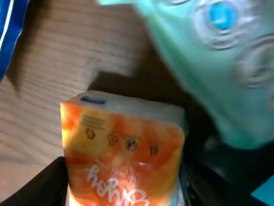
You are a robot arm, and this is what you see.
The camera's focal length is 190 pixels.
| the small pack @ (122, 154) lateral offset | right: 0.2 cm |
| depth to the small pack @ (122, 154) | 7.3 cm |
